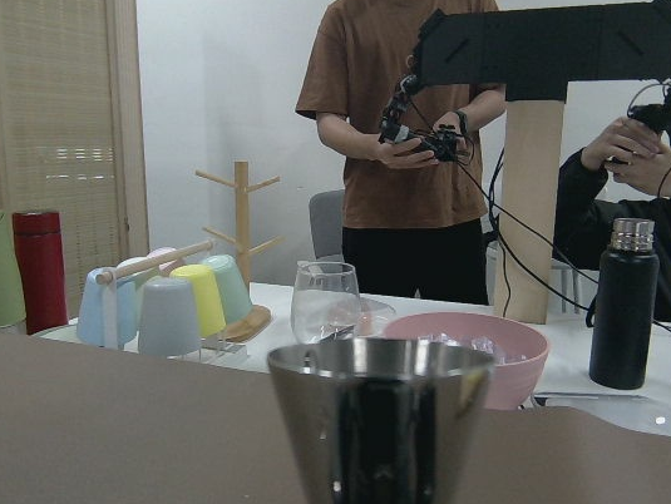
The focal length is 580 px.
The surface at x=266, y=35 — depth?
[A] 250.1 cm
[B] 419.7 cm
[A]
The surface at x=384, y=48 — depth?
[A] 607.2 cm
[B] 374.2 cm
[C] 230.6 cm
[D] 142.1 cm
[D]
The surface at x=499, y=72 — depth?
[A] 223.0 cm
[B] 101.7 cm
[B]
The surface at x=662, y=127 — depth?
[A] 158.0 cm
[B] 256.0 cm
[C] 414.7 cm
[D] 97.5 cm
[D]
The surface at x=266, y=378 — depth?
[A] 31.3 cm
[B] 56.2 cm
[B]
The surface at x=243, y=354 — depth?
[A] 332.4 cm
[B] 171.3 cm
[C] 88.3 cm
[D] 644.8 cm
[C]
